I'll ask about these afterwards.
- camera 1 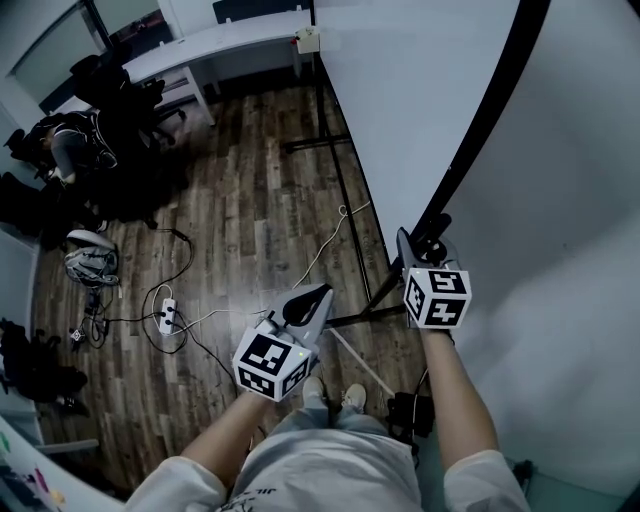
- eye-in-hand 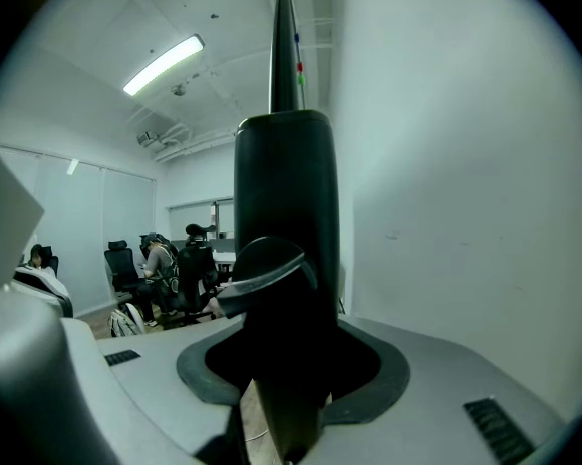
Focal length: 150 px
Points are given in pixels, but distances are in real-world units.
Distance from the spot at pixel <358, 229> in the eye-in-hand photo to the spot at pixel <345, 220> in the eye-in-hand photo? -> 0.54 metres
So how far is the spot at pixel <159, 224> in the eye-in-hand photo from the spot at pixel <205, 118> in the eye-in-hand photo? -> 2.56 metres
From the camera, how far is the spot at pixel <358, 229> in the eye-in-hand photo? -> 1.27 metres
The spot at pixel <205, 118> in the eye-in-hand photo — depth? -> 2.54 metres
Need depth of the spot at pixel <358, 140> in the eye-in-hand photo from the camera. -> 1.07 metres
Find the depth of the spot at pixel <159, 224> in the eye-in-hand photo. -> 2.83 metres
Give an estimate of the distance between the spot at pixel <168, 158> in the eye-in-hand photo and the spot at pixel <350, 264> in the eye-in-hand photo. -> 4.06 metres
